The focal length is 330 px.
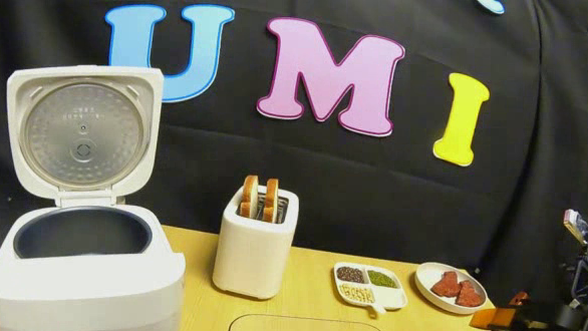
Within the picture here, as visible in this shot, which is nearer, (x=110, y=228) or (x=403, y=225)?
(x=110, y=228)

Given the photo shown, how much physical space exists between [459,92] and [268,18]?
553mm

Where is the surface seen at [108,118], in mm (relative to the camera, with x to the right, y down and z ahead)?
(-273, -93, 428)

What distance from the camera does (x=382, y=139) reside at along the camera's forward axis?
816mm

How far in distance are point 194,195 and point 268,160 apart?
0.209 meters

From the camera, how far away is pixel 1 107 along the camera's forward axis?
615 millimetres

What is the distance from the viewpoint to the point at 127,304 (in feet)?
0.763

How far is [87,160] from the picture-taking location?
435mm

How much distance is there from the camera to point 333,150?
80.1 centimetres

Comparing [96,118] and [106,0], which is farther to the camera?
[106,0]

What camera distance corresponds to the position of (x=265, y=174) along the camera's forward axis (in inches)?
30.96

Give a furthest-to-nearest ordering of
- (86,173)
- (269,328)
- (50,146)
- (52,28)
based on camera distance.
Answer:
(52,28)
(86,173)
(50,146)
(269,328)

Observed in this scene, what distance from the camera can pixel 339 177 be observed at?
0.813m

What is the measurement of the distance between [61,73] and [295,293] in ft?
1.905

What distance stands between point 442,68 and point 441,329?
72.2 cm

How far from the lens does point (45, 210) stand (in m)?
0.389

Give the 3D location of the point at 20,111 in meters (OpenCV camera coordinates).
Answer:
(-0.384, -0.116, 0.342)

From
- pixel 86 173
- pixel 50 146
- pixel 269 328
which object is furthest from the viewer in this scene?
pixel 86 173

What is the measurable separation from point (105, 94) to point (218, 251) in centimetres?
34.5

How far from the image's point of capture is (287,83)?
76.0 cm

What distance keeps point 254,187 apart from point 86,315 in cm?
38.0

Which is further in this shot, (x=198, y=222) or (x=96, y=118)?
(x=198, y=222)

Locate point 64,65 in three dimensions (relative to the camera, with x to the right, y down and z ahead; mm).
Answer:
(-558, -336, 650)
